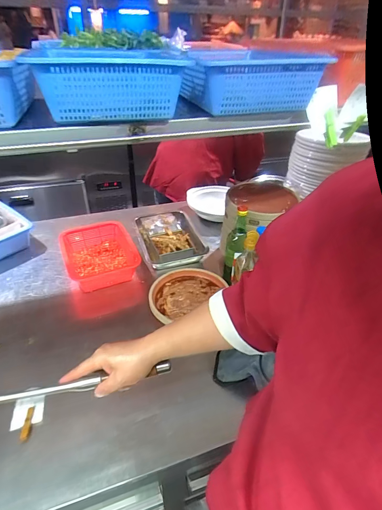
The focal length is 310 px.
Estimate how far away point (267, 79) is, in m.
0.477
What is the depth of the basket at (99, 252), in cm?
101.6
